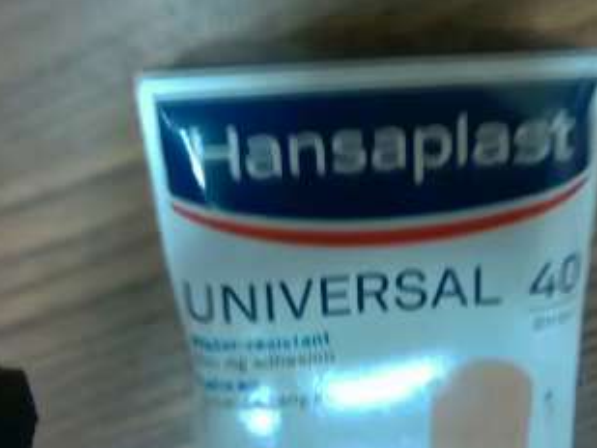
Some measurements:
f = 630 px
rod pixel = not in the image
white Hansaplast box (x, y) = (375, 275)
